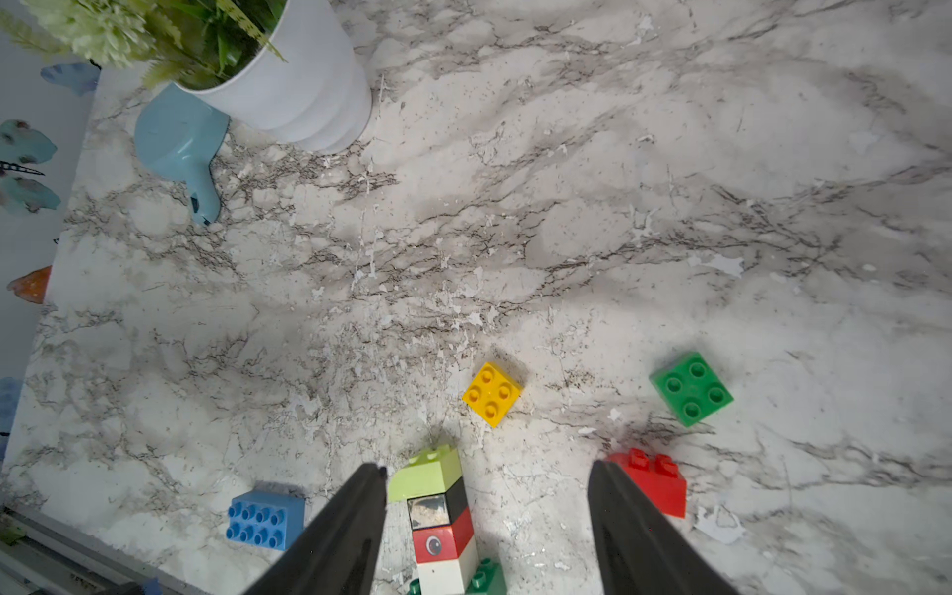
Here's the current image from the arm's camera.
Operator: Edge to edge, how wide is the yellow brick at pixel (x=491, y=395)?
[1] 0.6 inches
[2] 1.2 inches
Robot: [2]
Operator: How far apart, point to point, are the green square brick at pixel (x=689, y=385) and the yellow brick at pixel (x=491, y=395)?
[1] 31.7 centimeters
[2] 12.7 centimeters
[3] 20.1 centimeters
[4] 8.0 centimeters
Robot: [2]
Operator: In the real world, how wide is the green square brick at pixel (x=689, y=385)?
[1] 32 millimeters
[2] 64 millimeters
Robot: [1]
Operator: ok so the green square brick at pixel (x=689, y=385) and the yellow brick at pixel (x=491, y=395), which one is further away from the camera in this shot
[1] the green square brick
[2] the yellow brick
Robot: [2]
